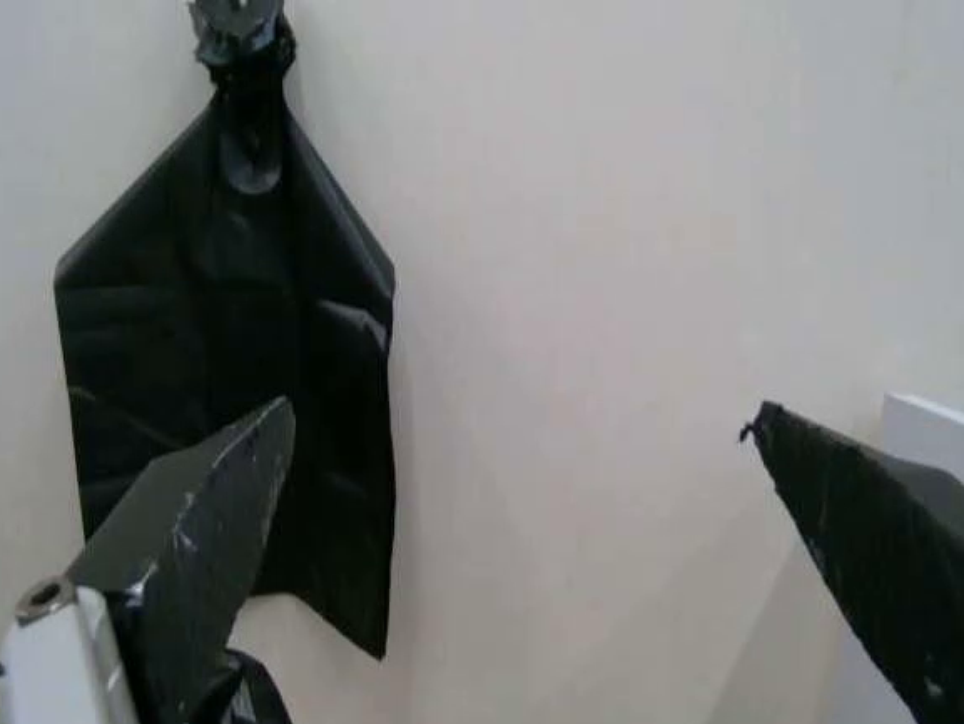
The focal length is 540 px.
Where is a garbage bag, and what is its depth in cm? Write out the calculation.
Pixel: (229, 288)
Opposite edges: (60, 328), (391, 328)
Size in pixels = 391 - 60 = 331 px
Real size ≈ 26.1 cm
Distance = focal length * real size / size in pixels = 540 * 26.1 / 331 = 42.6 cm
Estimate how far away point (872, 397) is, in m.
0.520
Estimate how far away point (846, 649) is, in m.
0.559
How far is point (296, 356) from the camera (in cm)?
48.9
